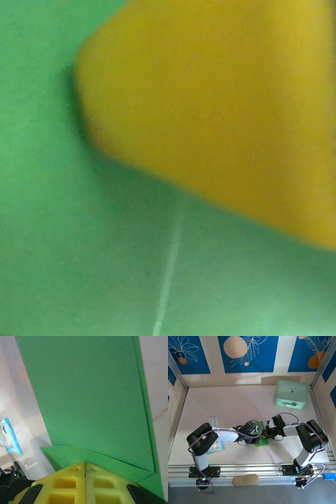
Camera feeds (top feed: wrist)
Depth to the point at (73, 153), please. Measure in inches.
3.1
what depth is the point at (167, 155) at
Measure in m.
0.064
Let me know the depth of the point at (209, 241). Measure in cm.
9.9
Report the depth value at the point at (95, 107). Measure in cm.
7.2
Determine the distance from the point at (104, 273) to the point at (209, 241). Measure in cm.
2.3
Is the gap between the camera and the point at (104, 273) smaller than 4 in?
yes
